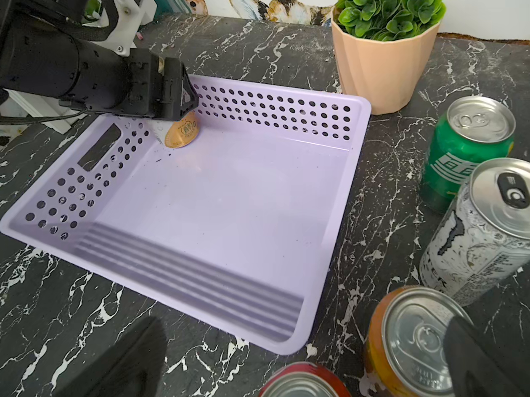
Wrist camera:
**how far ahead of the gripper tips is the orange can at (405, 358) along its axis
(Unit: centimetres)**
Around 3.6 centimetres

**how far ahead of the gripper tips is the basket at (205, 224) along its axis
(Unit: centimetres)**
Around 22.8 centimetres

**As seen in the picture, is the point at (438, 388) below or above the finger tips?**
Below

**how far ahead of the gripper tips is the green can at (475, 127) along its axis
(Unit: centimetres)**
Around 17.4 centimetres

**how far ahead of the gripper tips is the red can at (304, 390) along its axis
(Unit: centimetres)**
Around 2.7 centimetres

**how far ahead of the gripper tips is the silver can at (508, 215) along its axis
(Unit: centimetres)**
Around 7.8 centimetres

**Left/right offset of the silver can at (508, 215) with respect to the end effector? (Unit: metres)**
0.121 metres right

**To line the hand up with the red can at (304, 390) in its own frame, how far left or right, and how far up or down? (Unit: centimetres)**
0.1 centimetres left, then 8.6 centimetres down

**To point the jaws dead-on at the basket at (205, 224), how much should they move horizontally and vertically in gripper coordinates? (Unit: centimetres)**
12.7 centimetres left, then 13.0 centimetres down

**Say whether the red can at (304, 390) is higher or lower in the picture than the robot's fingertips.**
Lower

